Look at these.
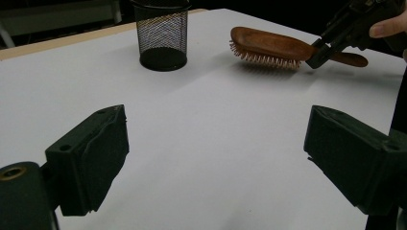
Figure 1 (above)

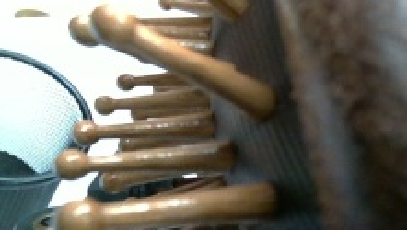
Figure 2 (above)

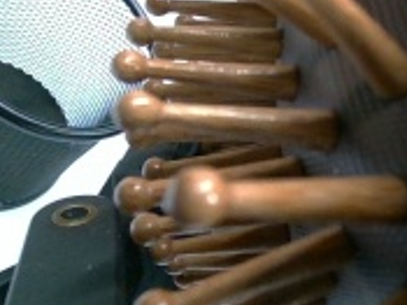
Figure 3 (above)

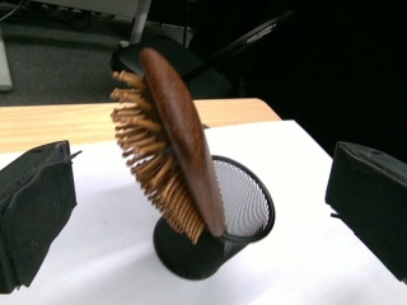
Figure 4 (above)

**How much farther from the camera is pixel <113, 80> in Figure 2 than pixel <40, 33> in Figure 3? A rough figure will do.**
160 millimeters

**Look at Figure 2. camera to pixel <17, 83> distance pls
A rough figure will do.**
256 millimeters

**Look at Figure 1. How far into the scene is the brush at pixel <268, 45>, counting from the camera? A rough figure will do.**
328 millimeters

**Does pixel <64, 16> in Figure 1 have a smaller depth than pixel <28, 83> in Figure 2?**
no

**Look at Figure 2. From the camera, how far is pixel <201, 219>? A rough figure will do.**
60 millimeters

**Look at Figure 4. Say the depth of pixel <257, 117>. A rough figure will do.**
612 millimeters

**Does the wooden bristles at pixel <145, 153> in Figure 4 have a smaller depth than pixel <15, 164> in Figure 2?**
yes

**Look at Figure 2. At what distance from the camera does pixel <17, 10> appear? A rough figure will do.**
450 millimeters

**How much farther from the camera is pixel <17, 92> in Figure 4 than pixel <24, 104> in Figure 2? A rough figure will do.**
888 millimeters

